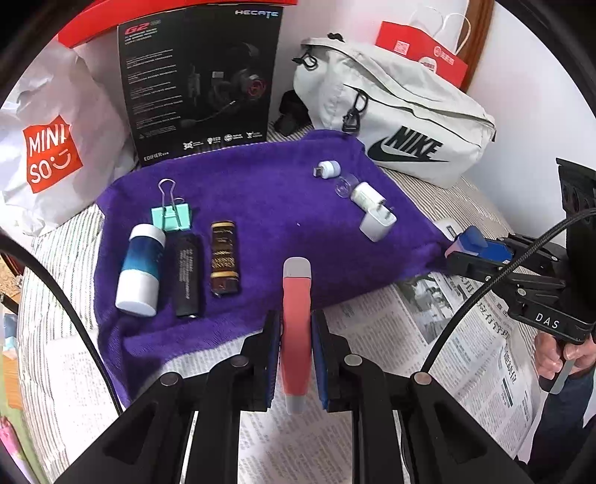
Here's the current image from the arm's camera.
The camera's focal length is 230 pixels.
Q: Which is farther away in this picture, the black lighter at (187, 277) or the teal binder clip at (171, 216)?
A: The teal binder clip
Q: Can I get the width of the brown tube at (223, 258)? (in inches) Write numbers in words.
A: One inch
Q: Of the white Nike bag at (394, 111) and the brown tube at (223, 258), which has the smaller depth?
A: The brown tube
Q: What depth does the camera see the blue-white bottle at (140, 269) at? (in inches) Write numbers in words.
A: Six inches
